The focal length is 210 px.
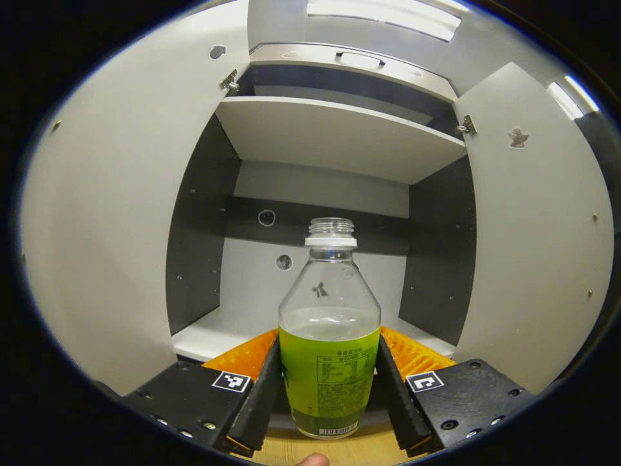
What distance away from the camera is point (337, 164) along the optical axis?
0.495m

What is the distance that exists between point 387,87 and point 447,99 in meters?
0.150

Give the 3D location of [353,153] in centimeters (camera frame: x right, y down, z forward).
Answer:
(9.1, -20.2, 42.7)

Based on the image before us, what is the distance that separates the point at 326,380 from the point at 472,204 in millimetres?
382

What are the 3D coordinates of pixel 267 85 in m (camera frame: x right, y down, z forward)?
(-0.119, -0.402, 0.376)

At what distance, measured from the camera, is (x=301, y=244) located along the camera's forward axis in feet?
1.654

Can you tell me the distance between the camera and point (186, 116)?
19.0 centimetres

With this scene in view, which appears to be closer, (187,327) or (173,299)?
(173,299)

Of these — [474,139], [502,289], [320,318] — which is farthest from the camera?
[474,139]

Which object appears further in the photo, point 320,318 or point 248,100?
point 248,100

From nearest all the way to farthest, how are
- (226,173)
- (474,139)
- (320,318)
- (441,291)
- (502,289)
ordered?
(320,318)
(502,289)
(474,139)
(441,291)
(226,173)

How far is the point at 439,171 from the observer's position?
41.0cm

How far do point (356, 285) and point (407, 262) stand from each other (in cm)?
47.1

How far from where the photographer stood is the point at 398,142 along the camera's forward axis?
1.157 feet

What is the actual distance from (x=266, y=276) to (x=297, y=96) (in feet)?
1.685

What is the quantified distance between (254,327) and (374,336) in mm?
381

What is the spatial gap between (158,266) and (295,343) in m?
0.210

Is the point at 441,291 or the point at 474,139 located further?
the point at 441,291

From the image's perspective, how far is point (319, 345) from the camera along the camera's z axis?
0.092 m

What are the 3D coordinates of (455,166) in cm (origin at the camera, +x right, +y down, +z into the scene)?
(30.6, -16.7, 35.1)

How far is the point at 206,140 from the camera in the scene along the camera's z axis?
0.282m

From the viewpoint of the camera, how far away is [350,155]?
1.436ft

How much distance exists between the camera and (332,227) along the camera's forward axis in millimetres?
120
